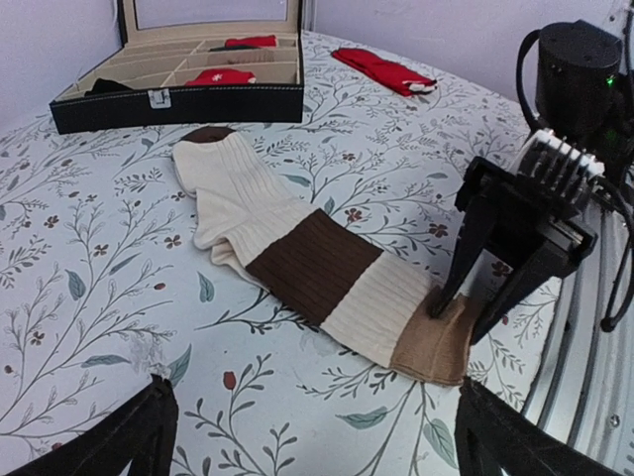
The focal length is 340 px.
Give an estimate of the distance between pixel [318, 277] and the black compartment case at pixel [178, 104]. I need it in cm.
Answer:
That's roughly 27.5 cm.
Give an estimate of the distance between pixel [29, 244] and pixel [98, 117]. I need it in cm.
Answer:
That's roughly 19.9 cm.
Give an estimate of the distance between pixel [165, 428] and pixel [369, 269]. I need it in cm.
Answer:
That's roughly 16.9 cm.
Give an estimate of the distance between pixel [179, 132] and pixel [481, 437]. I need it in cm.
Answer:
That's roughly 39.0 cm.
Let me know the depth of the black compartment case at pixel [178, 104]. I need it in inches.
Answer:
About 13.9 in from the camera.
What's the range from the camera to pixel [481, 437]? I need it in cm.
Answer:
Looks like 7.4 cm.
